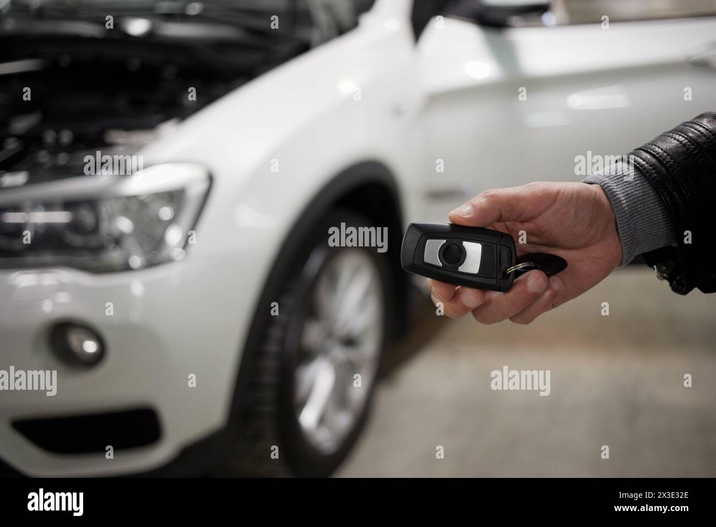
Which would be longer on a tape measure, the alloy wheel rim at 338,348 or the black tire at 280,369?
the black tire
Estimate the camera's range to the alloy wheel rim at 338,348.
2.12 m
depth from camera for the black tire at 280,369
1.89 m
